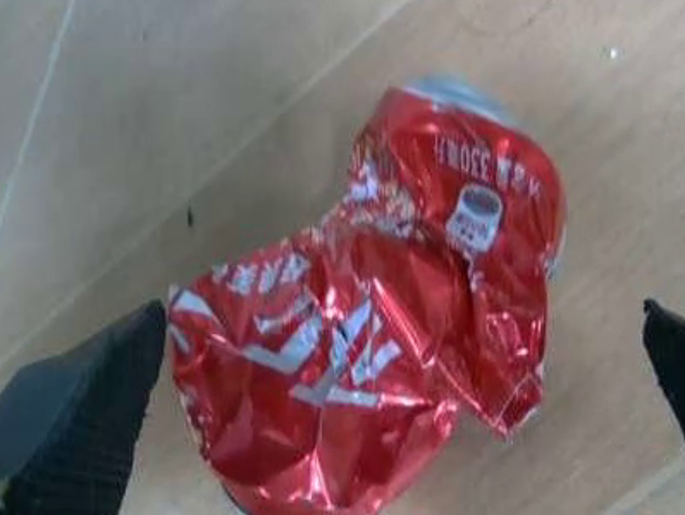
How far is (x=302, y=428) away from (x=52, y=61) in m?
0.209

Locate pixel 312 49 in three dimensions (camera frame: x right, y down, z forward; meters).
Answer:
(-0.012, -0.059, 0.215)

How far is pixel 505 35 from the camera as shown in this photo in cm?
19.0

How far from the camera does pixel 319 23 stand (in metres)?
0.218

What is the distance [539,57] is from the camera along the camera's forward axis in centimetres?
18.4

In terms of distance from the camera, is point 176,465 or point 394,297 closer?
point 394,297

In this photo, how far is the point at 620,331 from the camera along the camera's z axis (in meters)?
0.155

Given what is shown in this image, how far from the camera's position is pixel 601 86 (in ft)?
0.572

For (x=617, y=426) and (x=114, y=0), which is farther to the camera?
(x=114, y=0)

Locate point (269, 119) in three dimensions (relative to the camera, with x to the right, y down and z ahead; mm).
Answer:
(-28, -39, 214)

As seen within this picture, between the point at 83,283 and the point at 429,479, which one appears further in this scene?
the point at 83,283

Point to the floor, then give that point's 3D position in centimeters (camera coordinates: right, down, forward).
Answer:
(229, 49), at (-4.6, -6.3, 23.0)

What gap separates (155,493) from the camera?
0.623 feet

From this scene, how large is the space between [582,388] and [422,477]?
0.162 ft

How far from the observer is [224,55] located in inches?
9.03

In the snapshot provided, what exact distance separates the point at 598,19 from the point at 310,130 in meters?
0.099

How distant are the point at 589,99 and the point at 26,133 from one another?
0.778 feet

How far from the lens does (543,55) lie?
0.602ft

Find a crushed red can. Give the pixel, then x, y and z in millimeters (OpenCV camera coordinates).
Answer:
[367, 350], at (6, 16, 129)
